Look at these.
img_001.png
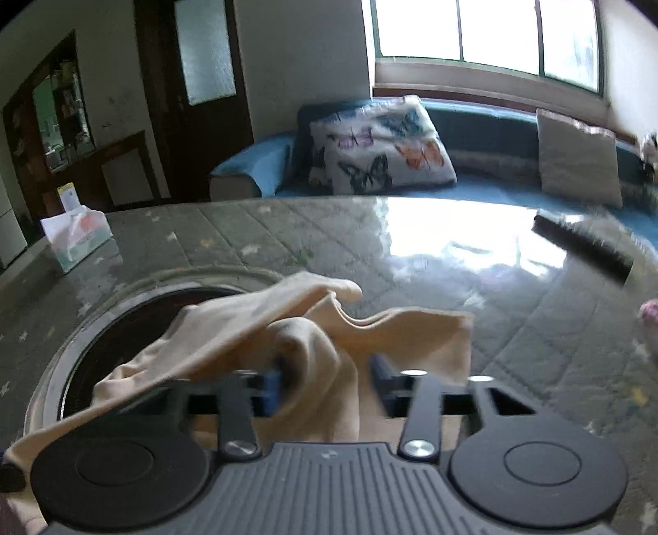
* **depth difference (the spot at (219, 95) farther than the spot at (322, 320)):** 1.46 meters
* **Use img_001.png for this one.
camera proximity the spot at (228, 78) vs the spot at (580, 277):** the spot at (580, 277)
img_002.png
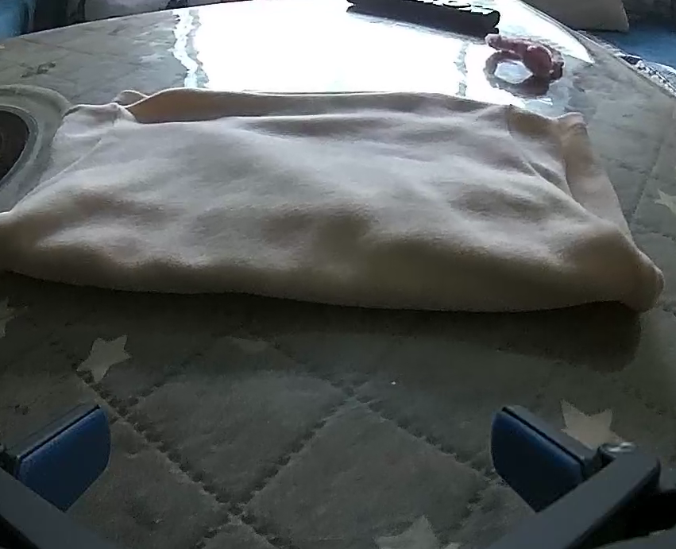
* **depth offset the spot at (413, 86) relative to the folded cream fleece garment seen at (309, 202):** 0.17 meters
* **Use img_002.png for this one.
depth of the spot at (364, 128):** 0.29 meters
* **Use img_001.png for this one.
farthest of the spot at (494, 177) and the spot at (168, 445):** the spot at (494, 177)
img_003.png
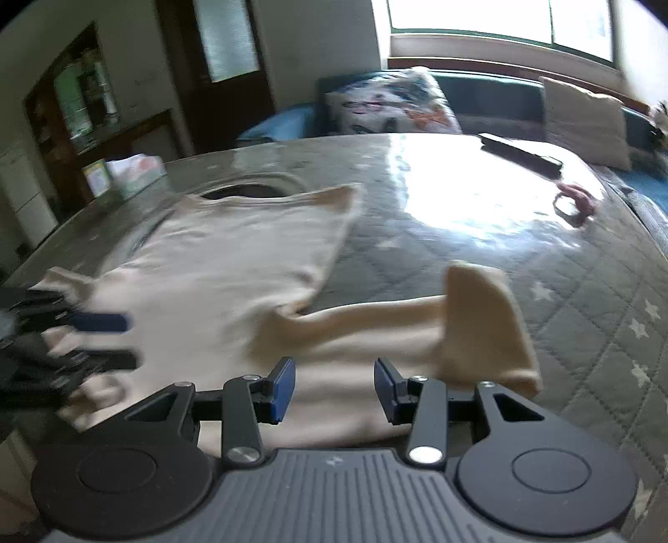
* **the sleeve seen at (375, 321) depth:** 0.20 meters
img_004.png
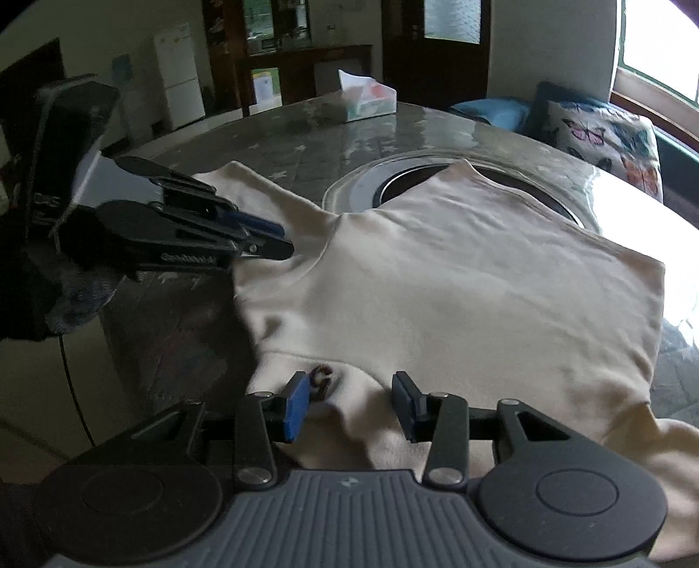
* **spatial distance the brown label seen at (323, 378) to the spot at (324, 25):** 3.00 meters
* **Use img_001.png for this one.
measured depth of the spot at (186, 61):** 1.58 meters
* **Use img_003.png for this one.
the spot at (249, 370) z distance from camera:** 0.20 meters
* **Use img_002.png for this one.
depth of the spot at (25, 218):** 0.22 meters
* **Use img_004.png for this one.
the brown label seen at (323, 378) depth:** 0.15 meters
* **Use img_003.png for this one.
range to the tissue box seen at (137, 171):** 0.56 meters
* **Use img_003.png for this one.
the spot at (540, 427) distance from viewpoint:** 0.06 meters
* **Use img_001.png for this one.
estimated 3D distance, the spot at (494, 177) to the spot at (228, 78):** 1.69 meters
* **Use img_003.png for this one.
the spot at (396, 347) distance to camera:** 0.19 meters
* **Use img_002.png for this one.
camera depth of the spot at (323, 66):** 0.43 meters
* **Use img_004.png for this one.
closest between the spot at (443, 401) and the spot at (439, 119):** the spot at (443, 401)
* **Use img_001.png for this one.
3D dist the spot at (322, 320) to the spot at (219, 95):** 2.06 meters
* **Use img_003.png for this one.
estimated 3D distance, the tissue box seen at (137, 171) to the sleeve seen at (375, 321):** 0.65 meters
